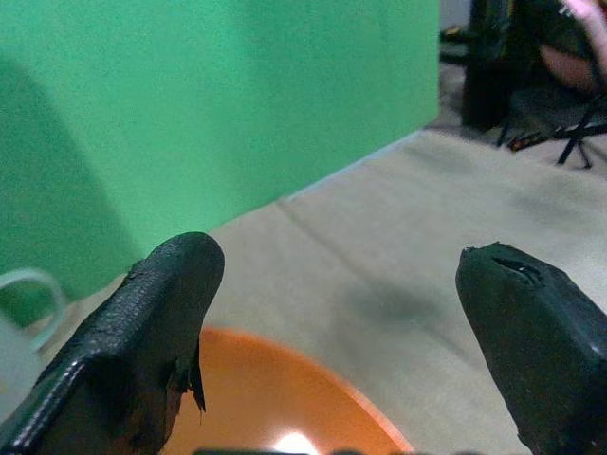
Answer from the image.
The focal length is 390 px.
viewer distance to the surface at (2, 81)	249 millimetres
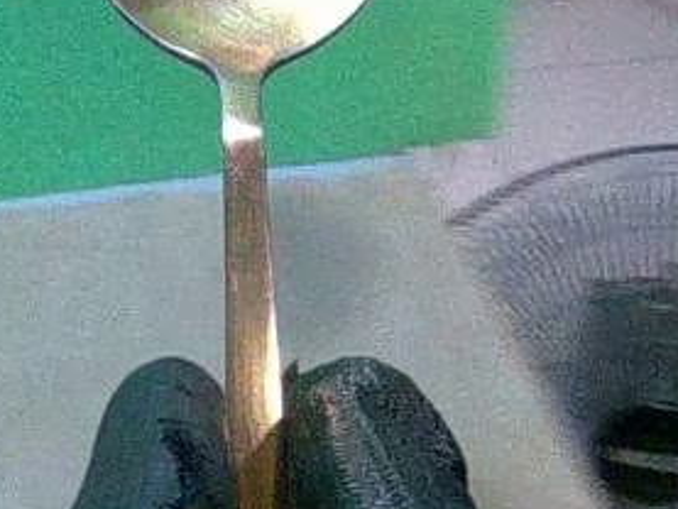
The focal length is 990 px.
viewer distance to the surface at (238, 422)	92 millimetres
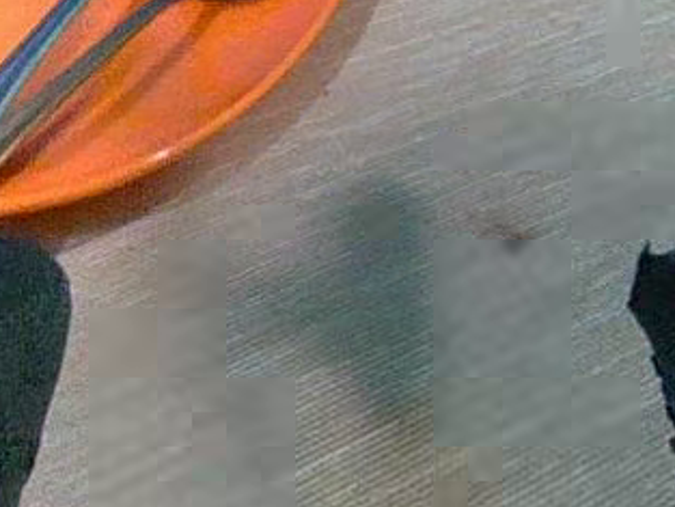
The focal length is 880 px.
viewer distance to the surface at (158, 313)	196 millimetres
